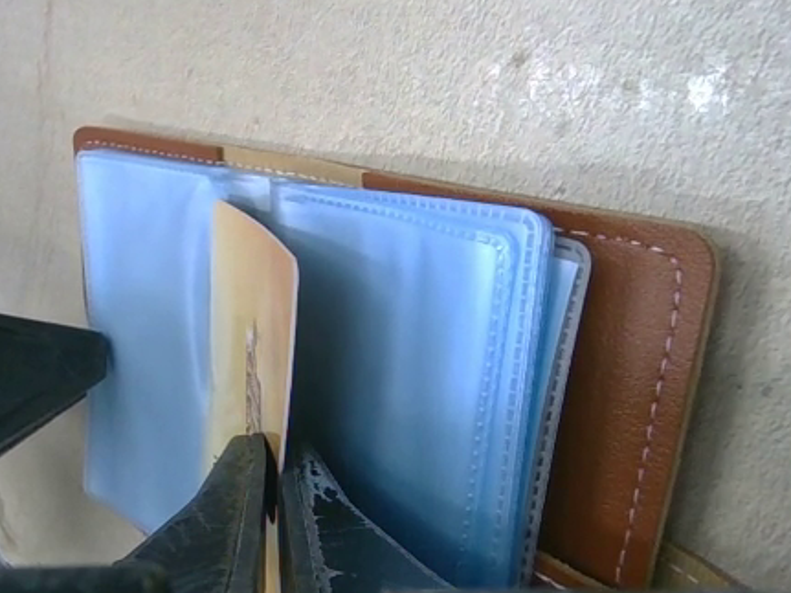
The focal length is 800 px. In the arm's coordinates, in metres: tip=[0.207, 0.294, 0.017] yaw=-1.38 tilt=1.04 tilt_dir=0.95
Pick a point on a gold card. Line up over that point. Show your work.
Gold card: pixel (254, 329)
Going straight down, the gripper lands at: (334, 449)
Offset right in the image ≈ -0.005 m
Offset up in the image ≈ 0.024 m
Image right, in the arm's axes = (cos(yaw), sin(yaw)) = (cos(-1.38), sin(-1.38)) = (0.190, -0.982)
Image up, in the arm's axes = (-sin(yaw), cos(yaw)) = (0.982, 0.190)
Move = offset right × image right + offset up × image up = -0.005 × (0.190, -0.982) + 0.024 × (0.982, 0.190) = (0.023, 0.009) m
Target = tip + move = (0.207, 0.294) + (0.023, 0.009) = (0.230, 0.303) m
Distance to move = √(0.023² + 0.009²) = 0.025 m
Lined up before the move (within 0.02 m)? 0.025 ≥ 0.02, so no
